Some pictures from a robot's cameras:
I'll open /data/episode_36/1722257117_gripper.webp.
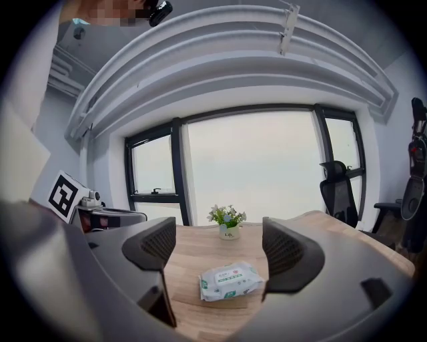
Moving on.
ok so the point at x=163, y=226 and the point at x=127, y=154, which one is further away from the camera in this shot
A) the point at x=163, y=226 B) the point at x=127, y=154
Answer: B) the point at x=127, y=154
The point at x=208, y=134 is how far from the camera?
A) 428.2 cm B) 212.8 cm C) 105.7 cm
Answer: C) 105.7 cm
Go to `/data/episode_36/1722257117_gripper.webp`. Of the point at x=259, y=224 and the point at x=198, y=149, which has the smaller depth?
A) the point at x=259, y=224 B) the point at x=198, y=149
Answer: A) the point at x=259, y=224
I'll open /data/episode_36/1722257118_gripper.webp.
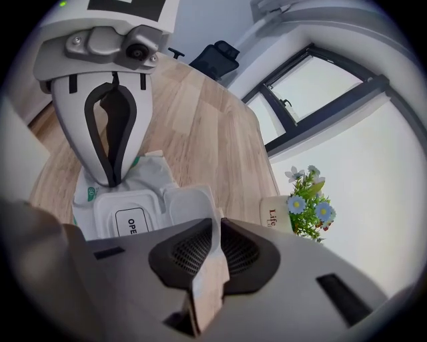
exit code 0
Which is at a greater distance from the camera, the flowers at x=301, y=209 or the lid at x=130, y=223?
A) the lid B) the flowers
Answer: B) the flowers
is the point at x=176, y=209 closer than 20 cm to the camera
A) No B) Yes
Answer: B) Yes
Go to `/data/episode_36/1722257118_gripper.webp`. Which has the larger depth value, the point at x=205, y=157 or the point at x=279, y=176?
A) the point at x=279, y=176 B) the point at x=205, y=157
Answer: A) the point at x=279, y=176
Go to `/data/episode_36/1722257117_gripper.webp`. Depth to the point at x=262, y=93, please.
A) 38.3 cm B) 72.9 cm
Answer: B) 72.9 cm
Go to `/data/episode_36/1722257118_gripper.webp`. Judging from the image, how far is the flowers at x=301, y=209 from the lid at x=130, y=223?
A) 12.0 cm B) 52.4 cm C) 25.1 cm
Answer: C) 25.1 cm
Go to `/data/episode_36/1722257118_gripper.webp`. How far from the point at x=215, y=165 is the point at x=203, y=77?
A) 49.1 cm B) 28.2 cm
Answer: A) 49.1 cm
